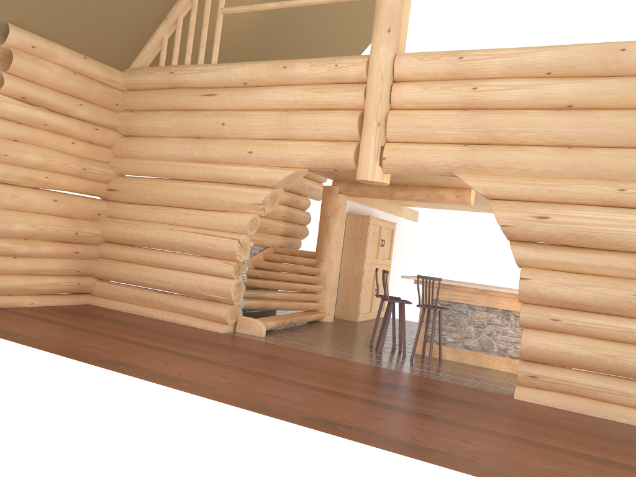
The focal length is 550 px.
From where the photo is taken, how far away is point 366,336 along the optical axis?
1031 cm

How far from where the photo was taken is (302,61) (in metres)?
8.67

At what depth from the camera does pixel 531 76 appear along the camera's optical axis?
7186 millimetres

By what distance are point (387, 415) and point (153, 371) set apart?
2581 mm

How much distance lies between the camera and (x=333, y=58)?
843 cm

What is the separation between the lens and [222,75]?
30.6ft

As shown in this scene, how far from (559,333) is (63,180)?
8.16 meters

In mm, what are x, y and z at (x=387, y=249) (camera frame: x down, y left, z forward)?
(270, -1719, 13671)

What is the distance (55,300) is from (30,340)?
3.01 meters

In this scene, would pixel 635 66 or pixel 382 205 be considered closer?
pixel 635 66

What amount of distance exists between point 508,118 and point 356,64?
2.41 m

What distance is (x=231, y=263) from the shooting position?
29.4ft

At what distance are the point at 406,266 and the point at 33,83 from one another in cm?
1149

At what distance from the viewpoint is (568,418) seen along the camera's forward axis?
241 inches

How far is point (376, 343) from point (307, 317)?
2.03 meters

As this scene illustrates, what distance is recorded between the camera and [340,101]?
8.32 metres

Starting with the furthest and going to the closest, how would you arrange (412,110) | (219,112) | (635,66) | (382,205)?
(382,205), (219,112), (412,110), (635,66)

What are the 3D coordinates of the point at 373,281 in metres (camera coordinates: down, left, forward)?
(1.02, -1.32, 13.05)

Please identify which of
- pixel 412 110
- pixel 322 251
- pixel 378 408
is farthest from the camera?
pixel 322 251

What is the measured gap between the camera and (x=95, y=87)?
32.0ft

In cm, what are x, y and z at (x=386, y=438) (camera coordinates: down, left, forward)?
(172, -59, 473)

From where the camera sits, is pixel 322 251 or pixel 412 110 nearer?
pixel 412 110

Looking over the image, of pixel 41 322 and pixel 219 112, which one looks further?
pixel 219 112
